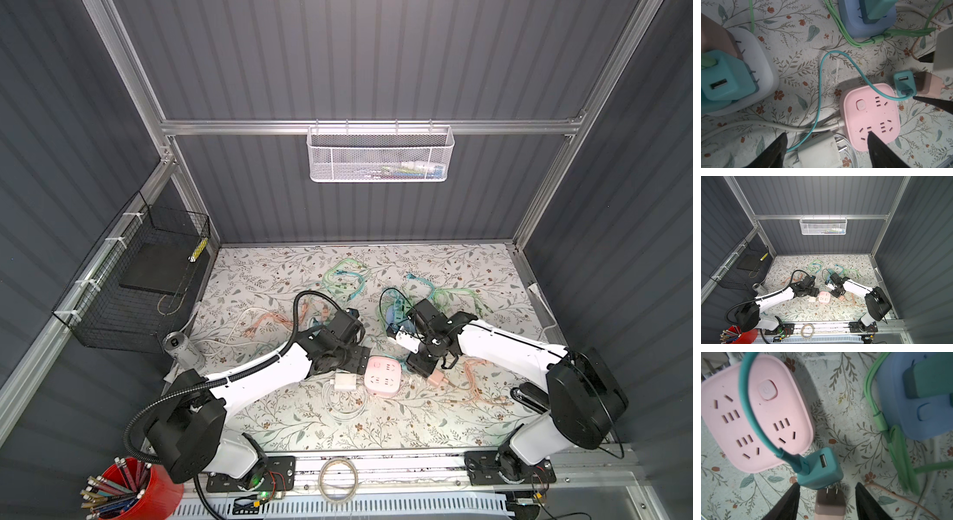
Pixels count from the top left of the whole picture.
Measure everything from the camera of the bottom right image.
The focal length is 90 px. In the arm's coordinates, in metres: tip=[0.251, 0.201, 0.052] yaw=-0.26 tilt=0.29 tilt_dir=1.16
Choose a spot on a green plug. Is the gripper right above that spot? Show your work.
Green plug: pixel (938, 373)
Going straight down, the gripper lands at: (827, 484)
Gap right in the image ≈ 0.073 m
Gap up in the image ≈ 0.092 m
Image right, in the arm's axes = (cos(yaw), sin(yaw)) = (cos(-0.26), sin(-0.26)) = (0.966, -0.257)
Image up, in the arm's axes = (-sin(yaw), cos(yaw)) = (0.257, 0.966)
Move = gap right × image right + gap up × image up = 0.073 × (0.966, -0.257) + 0.092 × (0.257, 0.966) = (0.094, 0.070) m
New position = tip + move = (0.251, 0.201) + (0.094, 0.070) = (0.345, 0.271) m
Distance to move = √(0.094² + 0.070²) = 0.117 m
Lined up (within 0.02 m)? 0.117 ≥ 0.02, so no
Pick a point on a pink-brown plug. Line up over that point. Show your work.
Pink-brown plug: pixel (829, 503)
Going straight down, the gripper lands at: (827, 484)
Gap right in the image ≈ 0.004 m
Gap up in the image ≈ -0.040 m
Image right, in the arm's axes = (cos(yaw), sin(yaw)) = (cos(-0.26), sin(-0.26)) = (0.966, -0.257)
Image up, in the arm's axes = (-sin(yaw), cos(yaw)) = (0.257, 0.966)
Move = gap right × image right + gap up × image up = 0.004 × (0.966, -0.257) + (-0.040) × (0.257, 0.966) = (-0.006, -0.040) m
New position = tip + move = (0.251, 0.201) + (-0.006, -0.040) = (0.245, 0.161) m
Distance to move = √((-0.006)² + (-0.040)²) = 0.040 m
Lined up before the move (within 0.02 m)? 0.040 ≥ 0.02, so no
